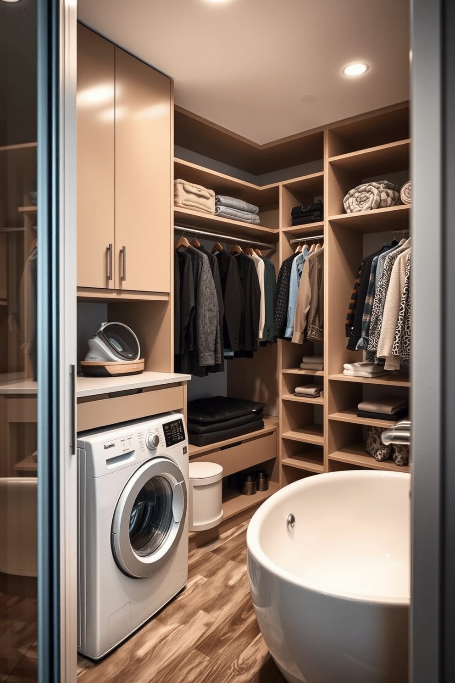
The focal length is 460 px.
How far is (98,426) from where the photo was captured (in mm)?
1972

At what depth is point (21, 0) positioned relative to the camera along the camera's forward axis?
1.11m

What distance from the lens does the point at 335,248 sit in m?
3.23

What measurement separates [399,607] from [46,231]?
4.72 ft

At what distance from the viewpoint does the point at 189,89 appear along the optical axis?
2600 mm

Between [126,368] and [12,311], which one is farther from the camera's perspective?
[126,368]

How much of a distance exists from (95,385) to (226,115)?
194cm

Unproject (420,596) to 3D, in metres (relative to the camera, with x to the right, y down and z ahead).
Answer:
(0.29, 0.39, 0.71)

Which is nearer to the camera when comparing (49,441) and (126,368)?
(49,441)

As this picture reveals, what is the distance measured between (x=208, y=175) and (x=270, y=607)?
8.12ft

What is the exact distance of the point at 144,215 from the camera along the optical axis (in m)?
2.41

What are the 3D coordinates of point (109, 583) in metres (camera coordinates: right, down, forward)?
(-0.47, 0.97, 1.86)

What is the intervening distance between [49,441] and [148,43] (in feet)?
6.23

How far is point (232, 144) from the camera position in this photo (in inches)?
131

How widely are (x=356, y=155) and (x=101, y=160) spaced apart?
1.69 m

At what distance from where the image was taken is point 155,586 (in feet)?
6.91

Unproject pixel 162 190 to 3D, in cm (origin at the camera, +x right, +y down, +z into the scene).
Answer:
(-35, -82, 253)

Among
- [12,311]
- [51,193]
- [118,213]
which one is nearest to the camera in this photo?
[12,311]

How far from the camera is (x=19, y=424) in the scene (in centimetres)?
113

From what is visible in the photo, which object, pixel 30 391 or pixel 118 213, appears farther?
pixel 118 213

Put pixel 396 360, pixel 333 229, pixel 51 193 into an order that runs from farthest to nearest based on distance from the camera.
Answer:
pixel 333 229, pixel 396 360, pixel 51 193

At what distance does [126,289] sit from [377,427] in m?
1.85

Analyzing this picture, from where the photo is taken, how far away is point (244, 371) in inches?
153
